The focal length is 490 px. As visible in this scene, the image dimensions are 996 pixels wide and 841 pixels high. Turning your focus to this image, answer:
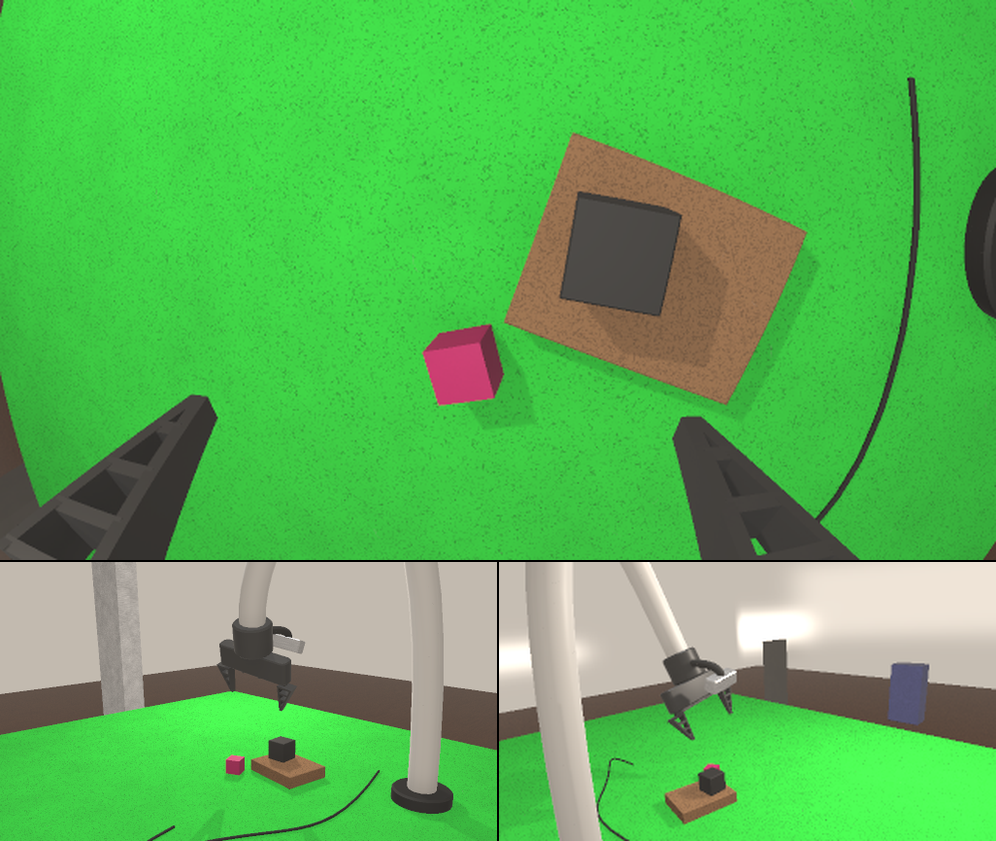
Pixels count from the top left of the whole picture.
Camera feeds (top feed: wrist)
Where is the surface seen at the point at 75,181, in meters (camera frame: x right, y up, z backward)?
(-0.313, 0.073, -0.262)

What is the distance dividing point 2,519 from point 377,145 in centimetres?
193.6

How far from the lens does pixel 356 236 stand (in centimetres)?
23.0

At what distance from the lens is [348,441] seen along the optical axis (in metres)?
0.259

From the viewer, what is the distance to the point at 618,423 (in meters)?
0.228

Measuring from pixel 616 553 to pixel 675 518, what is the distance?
0.041 m

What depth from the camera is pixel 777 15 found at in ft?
0.568

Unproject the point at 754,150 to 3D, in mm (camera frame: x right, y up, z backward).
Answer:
(113, 57, -190)

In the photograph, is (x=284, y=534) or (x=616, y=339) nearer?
(x=616, y=339)

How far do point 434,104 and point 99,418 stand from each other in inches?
15.16

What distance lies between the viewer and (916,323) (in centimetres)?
18.9

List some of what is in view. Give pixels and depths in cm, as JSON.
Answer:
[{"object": "cube", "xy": [464, 364], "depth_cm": 20.6}, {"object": "box", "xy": [704, 286], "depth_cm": 18.7}, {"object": "block", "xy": [620, 254], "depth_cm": 15.5}]

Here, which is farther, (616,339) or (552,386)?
(552,386)

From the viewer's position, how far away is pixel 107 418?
307mm

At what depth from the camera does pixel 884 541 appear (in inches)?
8.53

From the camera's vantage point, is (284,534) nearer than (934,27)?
No

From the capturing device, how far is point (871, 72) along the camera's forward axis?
169 mm

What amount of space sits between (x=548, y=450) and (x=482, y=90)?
0.581 feet
